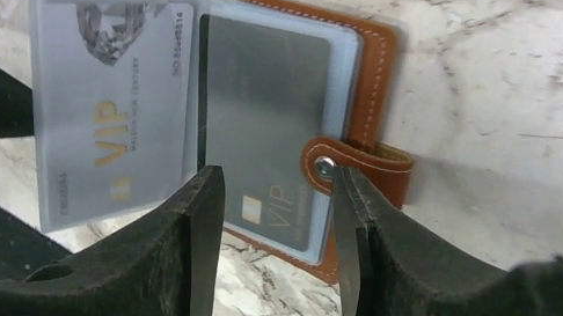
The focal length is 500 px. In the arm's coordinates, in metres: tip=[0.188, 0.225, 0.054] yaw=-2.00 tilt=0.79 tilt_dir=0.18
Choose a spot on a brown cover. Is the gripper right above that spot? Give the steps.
Brown cover: at (378, 72)
Going straight down, the gripper lands at: (327, 147)
Offset right in the picture ~ 0.016 m
Offset up in the picture ~ 0.027 m
Picture right, in the arm's axes = (cos(yaw), sin(yaw)) = (cos(-2.00), sin(-2.00)) = (-0.416, -0.909)
Picture up, in the arm's axes = (-sin(yaw), cos(yaw)) = (0.909, -0.416)
Move = offset right * picture right + offset up * picture up = 0.016 * (-0.416, -0.909) + 0.027 * (0.909, -0.416) = (0.018, -0.026) m
Goal = tip + move = (0.188, 0.225) + (0.018, -0.026) = (0.206, 0.199) m
Length of the move = sqrt(0.018**2 + (-0.026)**2) = 0.032 m
Lined up (within 0.02 m)? 0.032 >= 0.02, so no
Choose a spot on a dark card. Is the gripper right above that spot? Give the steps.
Dark card: at (265, 124)
Going straight down, the gripper lands at: (327, 147)
Offset right in the picture ~ -0.027 m
Offset up in the picture ~ 0.004 m
Picture right, in the arm's axes = (cos(yaw), sin(yaw)) = (cos(-2.00), sin(-2.00)) = (-0.416, -0.909)
Picture up, in the arm's axes = (-sin(yaw), cos(yaw)) = (0.909, -0.416)
Move = offset right * picture right + offset up * picture up = -0.027 * (-0.416, -0.909) + 0.004 * (0.909, -0.416) = (0.015, 0.023) m
Goal = tip + move = (0.188, 0.225) + (0.015, 0.023) = (0.203, 0.248) m
Length of the move = sqrt(0.015**2 + 0.023**2) = 0.027 m
Lined up (within 0.02 m)? 0.027 >= 0.02, so no
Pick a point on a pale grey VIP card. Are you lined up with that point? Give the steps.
Pale grey VIP card: at (109, 112)
Going straight down, the gripper lands at: (327, 147)
Offset right in the picture ~ -0.074 m
Offset up in the picture ~ 0.010 m
Picture right, in the arm's axes = (cos(yaw), sin(yaw)) = (cos(-2.00), sin(-2.00)) = (-0.416, -0.909)
Picture up, in the arm's axes = (-sin(yaw), cos(yaw)) = (0.909, -0.416)
Move = offset right * picture right + offset up * picture up = -0.074 * (-0.416, -0.909) + 0.010 * (0.909, -0.416) = (0.040, 0.063) m
Goal = tip + move = (0.188, 0.225) + (0.040, 0.063) = (0.228, 0.288) m
Length of the move = sqrt(0.040**2 + 0.063**2) = 0.075 m
Lined up (within 0.02 m)? 0.075 >= 0.02, so no
